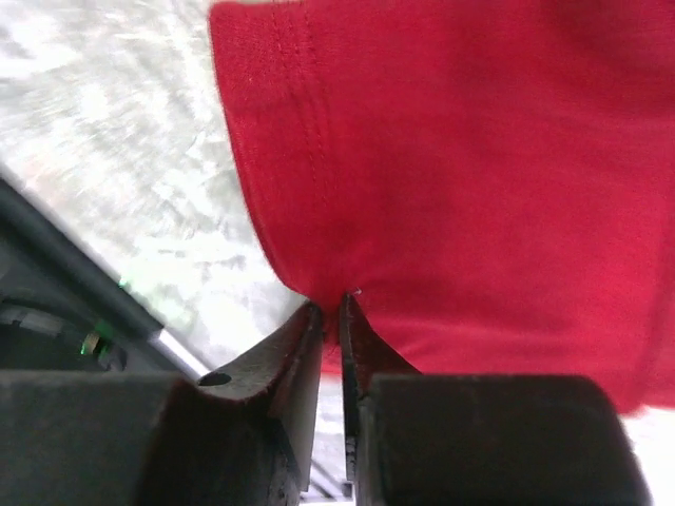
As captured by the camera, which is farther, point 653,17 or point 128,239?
point 128,239

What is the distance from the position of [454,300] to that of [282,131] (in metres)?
0.092

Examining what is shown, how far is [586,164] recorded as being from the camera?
0.120 metres

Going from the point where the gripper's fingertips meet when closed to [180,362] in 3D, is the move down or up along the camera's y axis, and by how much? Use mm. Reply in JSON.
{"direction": "down", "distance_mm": 41}

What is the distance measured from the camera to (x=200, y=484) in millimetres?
50

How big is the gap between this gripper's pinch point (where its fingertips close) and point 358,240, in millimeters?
24

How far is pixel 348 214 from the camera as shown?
138 millimetres

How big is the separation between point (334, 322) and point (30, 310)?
4.82 inches

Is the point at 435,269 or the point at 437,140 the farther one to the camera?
the point at 435,269

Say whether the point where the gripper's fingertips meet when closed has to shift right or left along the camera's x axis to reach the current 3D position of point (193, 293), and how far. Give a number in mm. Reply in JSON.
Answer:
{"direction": "left", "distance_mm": 60}

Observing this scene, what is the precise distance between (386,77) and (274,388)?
79mm

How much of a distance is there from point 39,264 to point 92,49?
9.5 centimetres

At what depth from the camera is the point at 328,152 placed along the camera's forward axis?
0.403 feet

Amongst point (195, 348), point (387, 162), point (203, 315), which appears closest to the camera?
point (387, 162)

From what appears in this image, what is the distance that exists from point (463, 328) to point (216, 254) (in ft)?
0.339

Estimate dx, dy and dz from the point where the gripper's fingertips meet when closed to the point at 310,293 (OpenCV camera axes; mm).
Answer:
(-8, -2, 12)

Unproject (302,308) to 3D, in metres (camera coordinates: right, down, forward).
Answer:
(-0.014, 0.018, 0.129)

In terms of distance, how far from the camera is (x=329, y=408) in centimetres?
24.8

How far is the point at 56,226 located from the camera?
0.501ft

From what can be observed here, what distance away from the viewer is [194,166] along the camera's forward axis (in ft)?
0.426

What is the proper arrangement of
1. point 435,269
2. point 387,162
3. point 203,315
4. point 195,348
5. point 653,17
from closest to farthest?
1. point 653,17
2. point 387,162
3. point 435,269
4. point 203,315
5. point 195,348

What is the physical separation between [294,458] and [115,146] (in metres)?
0.105

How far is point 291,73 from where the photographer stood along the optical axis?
0.350 ft

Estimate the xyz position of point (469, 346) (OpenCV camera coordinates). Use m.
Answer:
(0.054, 0.042, 0.181)

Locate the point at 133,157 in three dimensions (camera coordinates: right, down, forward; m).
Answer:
(-0.067, -0.029, 0.129)

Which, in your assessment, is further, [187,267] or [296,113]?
[187,267]

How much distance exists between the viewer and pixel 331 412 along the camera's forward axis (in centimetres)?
25.2
